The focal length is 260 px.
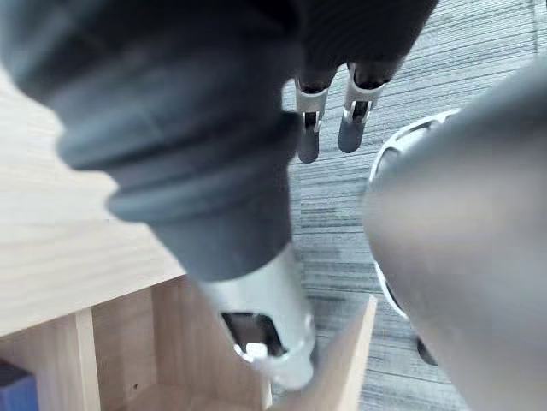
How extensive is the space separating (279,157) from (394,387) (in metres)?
0.723

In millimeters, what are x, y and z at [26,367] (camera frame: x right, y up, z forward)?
(-329, -210, 352)

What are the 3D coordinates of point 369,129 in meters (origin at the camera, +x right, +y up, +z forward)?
(0.230, 0.189, 0.573)

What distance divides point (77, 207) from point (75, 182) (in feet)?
0.090

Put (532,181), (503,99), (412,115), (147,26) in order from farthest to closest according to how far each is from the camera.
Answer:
(412,115) > (503,99) > (532,181) > (147,26)

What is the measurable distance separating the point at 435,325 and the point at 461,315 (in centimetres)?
1.3

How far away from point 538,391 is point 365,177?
0.558 meters

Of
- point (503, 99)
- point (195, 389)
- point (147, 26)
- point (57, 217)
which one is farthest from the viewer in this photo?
point (195, 389)

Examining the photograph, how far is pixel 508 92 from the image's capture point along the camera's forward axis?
4.53 inches

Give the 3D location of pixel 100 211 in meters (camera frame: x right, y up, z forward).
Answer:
(-0.194, 0.005, 0.308)

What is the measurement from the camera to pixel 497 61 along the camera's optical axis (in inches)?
18.58

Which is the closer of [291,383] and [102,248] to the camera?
[291,383]

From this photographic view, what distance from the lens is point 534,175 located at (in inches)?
2.38

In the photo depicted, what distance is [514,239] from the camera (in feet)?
0.203

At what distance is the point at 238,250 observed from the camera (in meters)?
0.051

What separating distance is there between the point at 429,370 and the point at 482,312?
63.8cm

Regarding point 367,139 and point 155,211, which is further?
point 367,139

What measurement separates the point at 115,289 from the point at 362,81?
33.6 centimetres

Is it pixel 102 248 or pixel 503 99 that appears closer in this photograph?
pixel 503 99

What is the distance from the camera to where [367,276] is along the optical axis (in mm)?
591

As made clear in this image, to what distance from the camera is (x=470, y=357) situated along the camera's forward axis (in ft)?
0.250

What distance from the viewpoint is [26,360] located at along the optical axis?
355 millimetres

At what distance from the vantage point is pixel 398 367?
0.575 m
